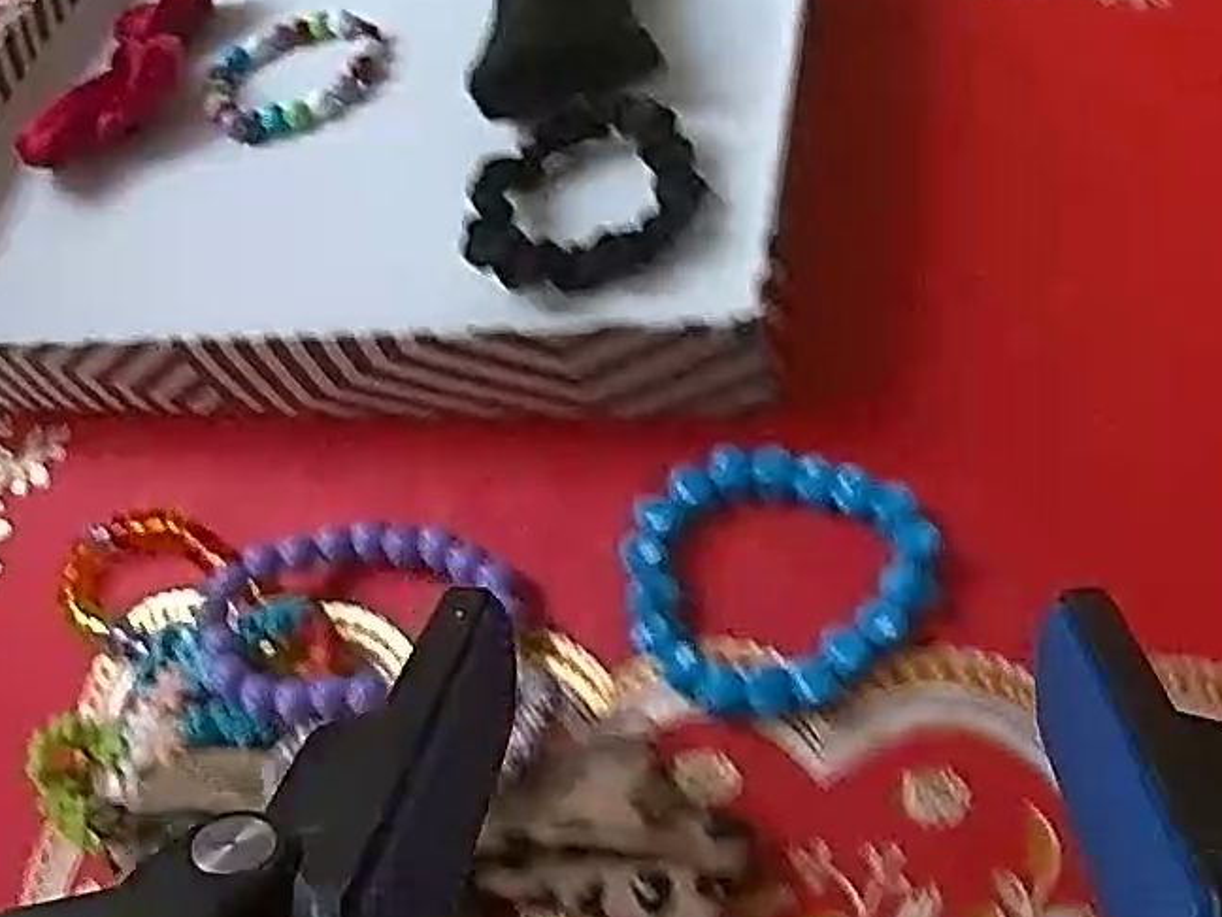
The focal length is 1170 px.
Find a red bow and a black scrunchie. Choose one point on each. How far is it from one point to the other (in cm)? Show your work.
Red bow: at (112, 102), depth: about 36.6 cm
Black scrunchie: at (500, 248), depth: about 28.4 cm
Difference across the image: about 17.8 cm
Depth difference = 36.6 - 28.4 = 8.2 cm
Distance = sqrt(difference across the image^2 + depth difference^2) = sqrt(17.8^2 + 8.2^2) = 19.6 cm
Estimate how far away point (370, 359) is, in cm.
25.5
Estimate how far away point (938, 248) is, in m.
0.285
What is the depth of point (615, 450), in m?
0.266
